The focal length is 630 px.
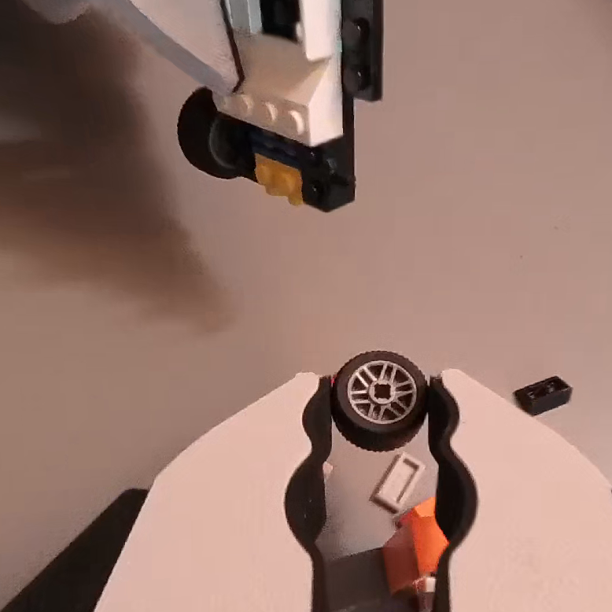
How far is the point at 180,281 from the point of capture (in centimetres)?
19.9

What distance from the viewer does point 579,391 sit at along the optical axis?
0.19 metres

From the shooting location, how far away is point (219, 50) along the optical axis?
0.15 meters

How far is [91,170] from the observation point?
8.58 inches

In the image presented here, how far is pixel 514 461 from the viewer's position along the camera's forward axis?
0.09m

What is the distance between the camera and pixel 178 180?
0.22m

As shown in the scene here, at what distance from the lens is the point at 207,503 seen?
9.0 cm

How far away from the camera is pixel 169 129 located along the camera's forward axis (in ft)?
0.76

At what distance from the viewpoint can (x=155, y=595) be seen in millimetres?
74
